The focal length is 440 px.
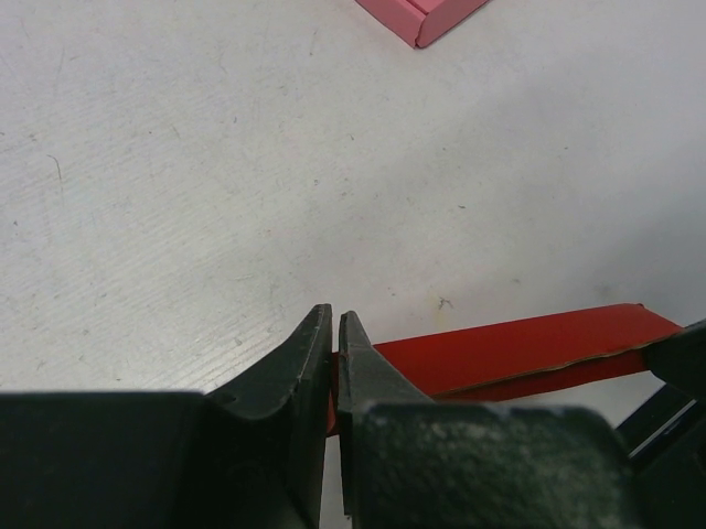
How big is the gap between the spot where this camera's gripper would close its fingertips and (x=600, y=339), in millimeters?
97

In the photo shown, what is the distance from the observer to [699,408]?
0.778ft

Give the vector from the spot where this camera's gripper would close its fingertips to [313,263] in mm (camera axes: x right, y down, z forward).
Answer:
(-15, -20, 92)

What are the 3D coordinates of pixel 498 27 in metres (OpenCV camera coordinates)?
(0.105, -0.174, 0.308)

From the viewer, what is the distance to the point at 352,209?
0.832 feet

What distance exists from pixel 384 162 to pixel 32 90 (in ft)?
0.71

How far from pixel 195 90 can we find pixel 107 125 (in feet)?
0.18

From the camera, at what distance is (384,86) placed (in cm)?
28.2

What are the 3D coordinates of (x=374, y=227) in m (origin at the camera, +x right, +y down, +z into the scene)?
(0.014, -0.024, 0.252)

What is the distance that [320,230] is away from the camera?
24.8cm

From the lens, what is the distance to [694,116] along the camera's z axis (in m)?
0.30

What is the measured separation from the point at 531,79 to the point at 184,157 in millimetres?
235

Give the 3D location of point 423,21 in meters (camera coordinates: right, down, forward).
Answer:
(0.046, -0.157, 0.272)

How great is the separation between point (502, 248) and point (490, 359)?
12.0cm

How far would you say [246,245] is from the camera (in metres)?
0.24

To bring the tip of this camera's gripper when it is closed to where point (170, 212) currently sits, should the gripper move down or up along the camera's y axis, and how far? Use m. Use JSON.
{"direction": "up", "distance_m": 0.049}

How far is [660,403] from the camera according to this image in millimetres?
236

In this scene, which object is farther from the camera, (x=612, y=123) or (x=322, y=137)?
(x=612, y=123)

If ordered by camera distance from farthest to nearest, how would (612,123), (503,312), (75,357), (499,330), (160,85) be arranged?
(612,123) > (160,85) > (503,312) > (75,357) > (499,330)

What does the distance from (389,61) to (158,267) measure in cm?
19.8

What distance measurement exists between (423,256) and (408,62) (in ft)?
0.45

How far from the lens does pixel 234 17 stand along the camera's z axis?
287 millimetres

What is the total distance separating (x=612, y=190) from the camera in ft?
0.90

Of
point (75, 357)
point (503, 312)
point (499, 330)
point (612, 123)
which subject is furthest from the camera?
point (612, 123)

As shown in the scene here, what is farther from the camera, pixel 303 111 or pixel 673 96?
pixel 673 96

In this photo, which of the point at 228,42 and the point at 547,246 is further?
the point at 228,42

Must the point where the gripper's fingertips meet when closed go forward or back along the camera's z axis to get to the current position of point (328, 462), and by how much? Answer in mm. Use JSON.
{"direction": "back", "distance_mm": 98}
